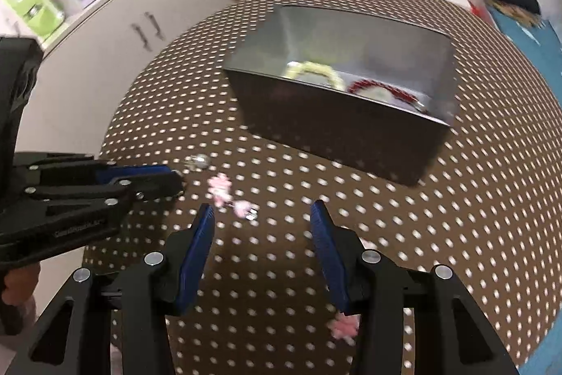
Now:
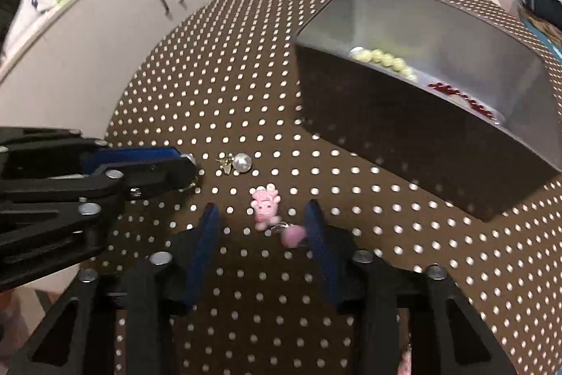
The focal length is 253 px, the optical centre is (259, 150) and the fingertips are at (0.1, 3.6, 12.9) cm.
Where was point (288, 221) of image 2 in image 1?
[238, 199]
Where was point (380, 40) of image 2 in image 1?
[310, 53]
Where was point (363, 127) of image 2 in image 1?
[292, 125]
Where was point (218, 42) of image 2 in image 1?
[186, 71]
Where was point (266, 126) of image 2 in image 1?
[220, 133]
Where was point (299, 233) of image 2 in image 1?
[246, 209]
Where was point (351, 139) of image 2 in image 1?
[284, 135]
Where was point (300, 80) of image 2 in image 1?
[236, 97]
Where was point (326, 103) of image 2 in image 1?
[259, 111]
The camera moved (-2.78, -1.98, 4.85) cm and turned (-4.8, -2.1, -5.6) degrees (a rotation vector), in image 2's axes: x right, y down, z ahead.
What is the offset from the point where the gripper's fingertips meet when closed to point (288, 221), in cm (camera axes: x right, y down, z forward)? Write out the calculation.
In image 1: (238, 199)
Lens distortion: small
With the camera's turn undone = (238, 199) rotated by (4.8, 2.1, 5.6) degrees = (244, 175)
Shift in y = 175 - 221 = -46 px
Pixels from centre = 175 - 150 = 25 px
Depth = (focal length × move down - pixels from centre × move ahead) / shift = (253 × (-1.98) - 25 × 4.85) / (-46) = (-500.94 - 121.25) / (-46) = -622.19 / (-46) = 13.5 cm
Right of the camera = (x - centre x) × depth / focal length = (288 - 259) × 13.5 / 253 = 1.5 cm
Down from the camera = (y - centre y) × depth / focal length = (221 - 150) × 13.5 / 253 = 3.8 cm
Offset = (right, down, depth) - fingertips = (1.5, 3.8, 13.5) - (0.1, 3.6, 12.9) = (1.4, 0.2, 0.6) cm
Between the fingers? yes
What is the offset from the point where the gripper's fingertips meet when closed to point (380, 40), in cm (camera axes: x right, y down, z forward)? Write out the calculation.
In image 1: (310, 53)
Lens distortion: too large to triangulate
Estimated depth ≈ 16.6 cm
Right of the camera ≈ 9.3 cm
Down from the camera ≈ -8.4 cm
Offset = (right, down, depth) - fingertips = (9.3, -8.4, 16.6) - (0.1, 3.6, 12.9) = (9.2, -12.0, 3.7) cm
Between the fingers? no
